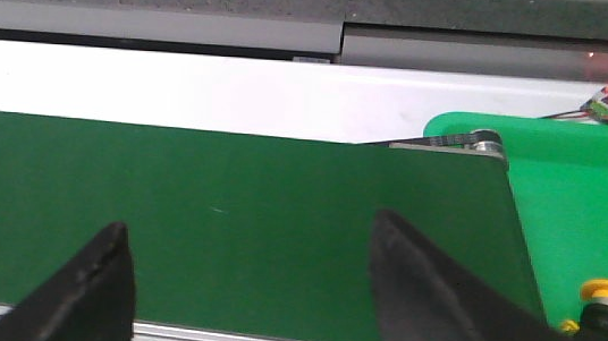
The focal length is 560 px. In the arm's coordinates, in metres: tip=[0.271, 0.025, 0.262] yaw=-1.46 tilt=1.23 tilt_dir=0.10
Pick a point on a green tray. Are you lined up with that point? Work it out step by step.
Green tray: pixel (566, 189)
Spot straight below the gripper: below the picture
Offset right in the picture ≈ 0.255 m
Offset up in the picture ≈ 0.231 m
Picture right, in the arm's axes = (cos(yaw), sin(yaw)) = (cos(-1.46), sin(-1.46)) = (0.111, -0.994)
Picture up, in the arm's axes = (-sin(yaw), cos(yaw)) = (0.994, 0.111)
Move = offset right × picture right + offset up × picture up = 0.255 × (0.111, -0.994) + 0.231 × (0.994, 0.111) = (0.258, -0.228) m
Target = tip + move = (0.271, 0.025) + (0.258, -0.228) = (0.529, -0.203) m
Length of the move = √(0.258² + (-0.228)²) = 0.344 m
Lined up (within 0.02 m)? 0.344 ≥ 0.02, so no
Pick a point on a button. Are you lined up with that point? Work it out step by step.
Button: pixel (597, 291)
Spot straight below the gripper: below the picture
Offset right in the picture ≈ 0.221 m
Offset up in the picture ≈ 0.127 m
Picture right, in the arm's axes = (cos(yaw), sin(yaw)) = (cos(-1.46), sin(-1.46)) = (0.111, -0.994)
Picture up, in the arm's axes = (-sin(yaw), cos(yaw)) = (0.994, 0.111)
Move = offset right × picture right + offset up × picture up = 0.221 × (0.111, -0.994) + 0.127 × (0.994, 0.111) = (0.151, -0.206) m
Target = tip + move = (0.271, 0.025) + (0.151, -0.206) = (0.422, -0.181) m
Length of the move = √(0.151² + (-0.206)²) = 0.255 m
Lined up (within 0.02 m)? 0.255 ≥ 0.02, so no
